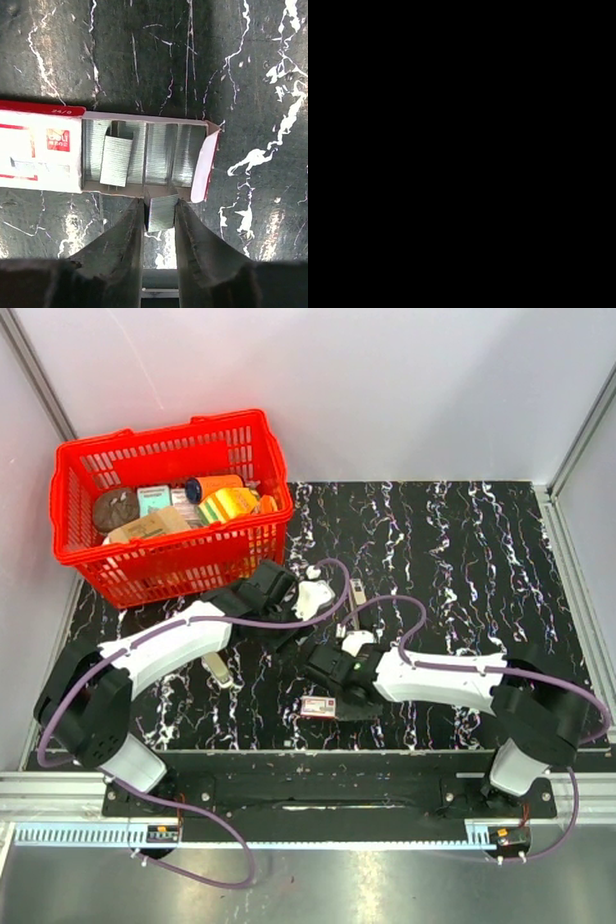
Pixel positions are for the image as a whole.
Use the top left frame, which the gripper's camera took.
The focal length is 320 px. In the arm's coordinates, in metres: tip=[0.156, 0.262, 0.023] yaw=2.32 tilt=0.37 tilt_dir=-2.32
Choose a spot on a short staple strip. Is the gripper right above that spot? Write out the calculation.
Short staple strip: pixel (163, 211)
Going straight down, the gripper lands at: (161, 209)
Offset right in the picture ≈ 0.001 m
Offset up in the picture ≈ 0.003 m
Picture right, in the arm's axes = (cos(yaw), sin(yaw)) = (cos(2.32), sin(2.32)) = (-0.681, 0.732)
Picture up, in the arm's axes = (-sin(yaw), cos(yaw)) = (-0.732, -0.681)
Move = offset right * picture right + offset up * picture up = 0.001 * (-0.681, 0.732) + 0.003 * (-0.732, -0.681) = (-0.003, -0.001) m
New position = tip + move = (0.156, 0.262) + (-0.003, -0.001) = (0.153, 0.261) m
Distance to move = sqrt((-0.003)^2 + (-0.001)^2) = 0.003 m
Lined up (within 0.02 m)? 0.003 < 0.02, so yes
